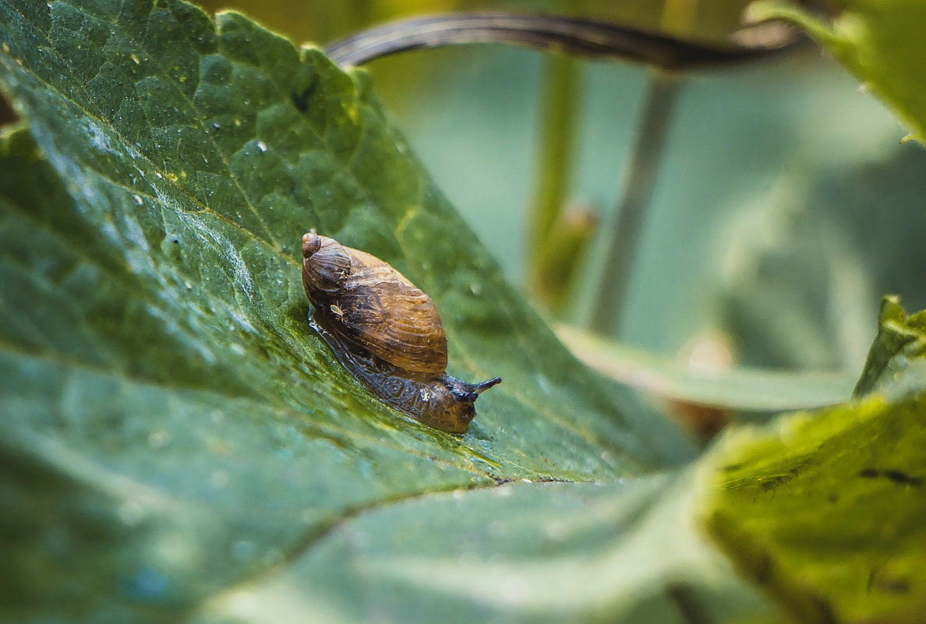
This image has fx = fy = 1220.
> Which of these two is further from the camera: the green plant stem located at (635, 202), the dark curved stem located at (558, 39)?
Farther: the green plant stem
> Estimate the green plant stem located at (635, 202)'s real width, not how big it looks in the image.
About 5 mm across.
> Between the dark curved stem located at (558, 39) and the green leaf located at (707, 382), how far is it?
Best guess: 48 mm.
